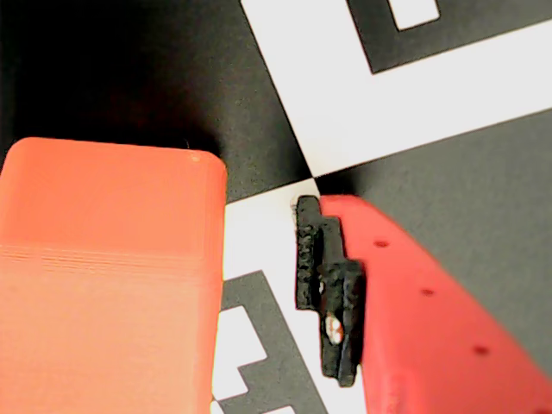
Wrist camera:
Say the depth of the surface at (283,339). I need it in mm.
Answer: 156 mm
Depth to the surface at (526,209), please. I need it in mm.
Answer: 141 mm
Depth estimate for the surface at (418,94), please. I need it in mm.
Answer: 124 mm
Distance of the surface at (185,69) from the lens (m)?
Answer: 0.120 m
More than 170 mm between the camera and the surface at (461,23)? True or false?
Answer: false
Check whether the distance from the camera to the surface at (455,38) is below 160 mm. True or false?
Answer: true
